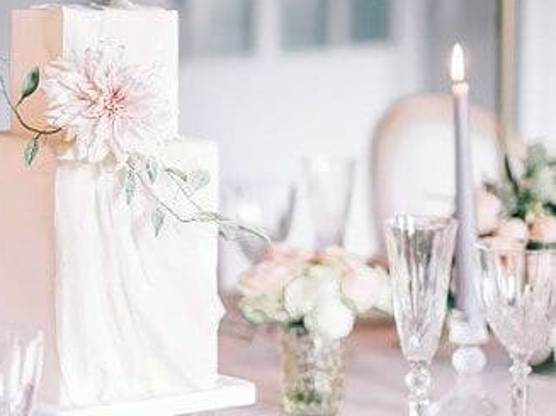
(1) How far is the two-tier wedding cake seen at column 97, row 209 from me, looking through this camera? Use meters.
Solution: approx. 1.910 m
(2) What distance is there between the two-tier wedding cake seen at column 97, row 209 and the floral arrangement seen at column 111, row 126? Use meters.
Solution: approx. 0.064 m
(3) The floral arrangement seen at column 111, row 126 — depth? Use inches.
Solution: approx. 74.1 in
